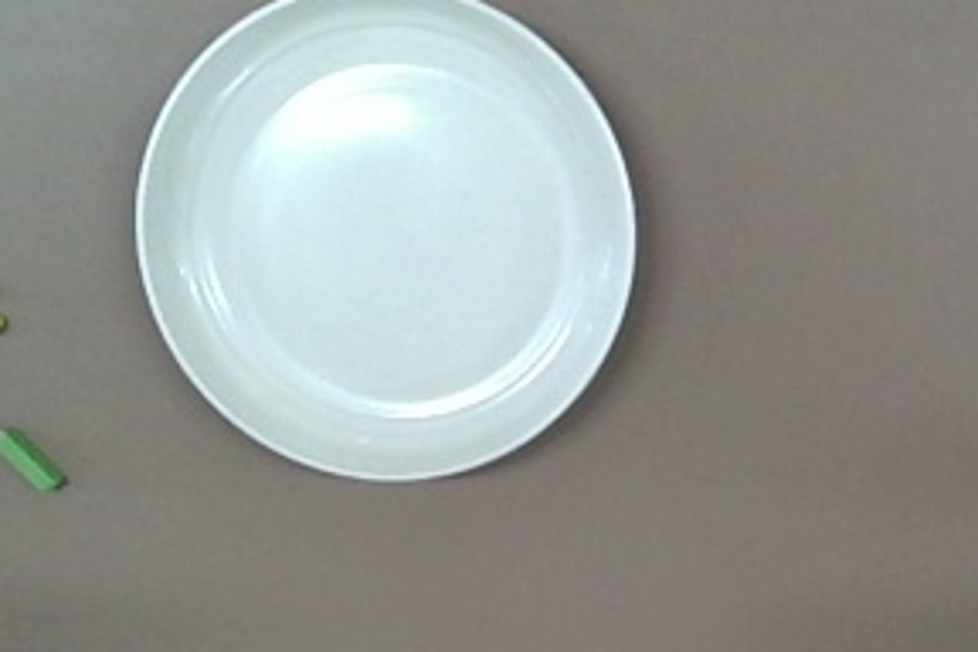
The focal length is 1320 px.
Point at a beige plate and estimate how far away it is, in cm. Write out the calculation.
Position in the image: (388, 225)
Opposite edges: (137, 230), (640, 230)
Span in the image = 640 − 137 = 503 px
Physical span ≈ 20.1 cm
Depth = focal length × physical span / span in the image = 1320 × 20.1 / 503 = 52.7 cm
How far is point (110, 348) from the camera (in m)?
0.559
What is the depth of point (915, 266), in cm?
54.8
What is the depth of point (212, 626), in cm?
58.3
